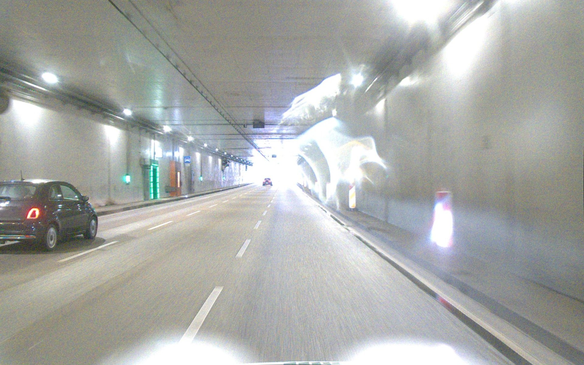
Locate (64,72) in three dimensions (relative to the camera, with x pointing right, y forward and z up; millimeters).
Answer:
(-8030, 16949, 3533)

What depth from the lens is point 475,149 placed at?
910 cm

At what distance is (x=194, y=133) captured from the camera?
40487 millimetres

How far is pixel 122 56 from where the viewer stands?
49.3ft

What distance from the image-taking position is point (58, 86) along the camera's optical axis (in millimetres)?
19473

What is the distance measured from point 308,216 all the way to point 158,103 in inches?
370

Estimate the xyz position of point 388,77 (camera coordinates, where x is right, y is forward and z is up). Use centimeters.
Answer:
(300, 1598, 317)

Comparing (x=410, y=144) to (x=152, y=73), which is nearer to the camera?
(x=410, y=144)

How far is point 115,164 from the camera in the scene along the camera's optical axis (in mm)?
26108

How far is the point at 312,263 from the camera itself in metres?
9.12

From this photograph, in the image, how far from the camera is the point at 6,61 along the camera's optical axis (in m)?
15.2

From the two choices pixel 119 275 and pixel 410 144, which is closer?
pixel 119 275

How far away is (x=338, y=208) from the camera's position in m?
24.3

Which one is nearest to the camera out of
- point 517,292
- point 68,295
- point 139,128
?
point 517,292

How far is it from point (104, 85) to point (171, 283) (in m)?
14.5

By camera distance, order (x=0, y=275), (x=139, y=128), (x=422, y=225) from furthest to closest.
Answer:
(x=139, y=128) → (x=422, y=225) → (x=0, y=275)

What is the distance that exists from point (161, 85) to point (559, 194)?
1643 cm

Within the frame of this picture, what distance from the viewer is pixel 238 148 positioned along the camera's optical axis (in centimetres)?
6366

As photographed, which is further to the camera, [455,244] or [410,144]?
[410,144]

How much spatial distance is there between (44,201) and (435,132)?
344 inches

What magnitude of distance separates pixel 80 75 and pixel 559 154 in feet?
52.9

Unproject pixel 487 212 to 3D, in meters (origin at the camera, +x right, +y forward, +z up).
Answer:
(3.34, 8.60, -0.55)

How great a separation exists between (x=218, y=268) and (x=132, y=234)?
649 cm
